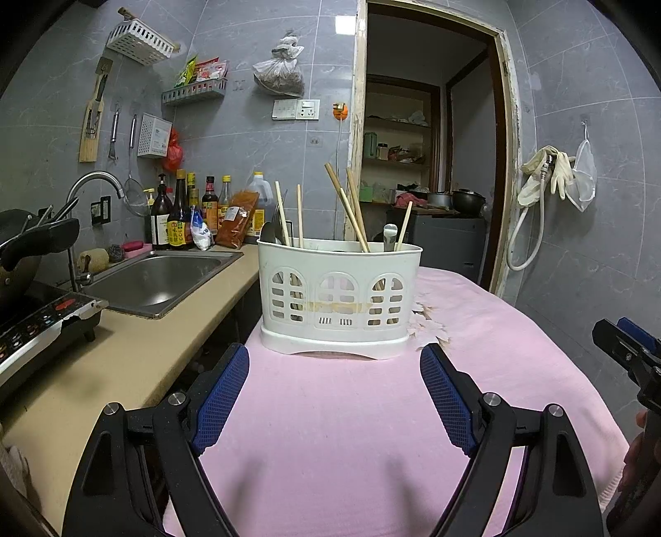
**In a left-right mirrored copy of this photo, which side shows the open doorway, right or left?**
left

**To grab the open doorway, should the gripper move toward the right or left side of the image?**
right

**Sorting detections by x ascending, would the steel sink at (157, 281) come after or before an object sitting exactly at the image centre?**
before

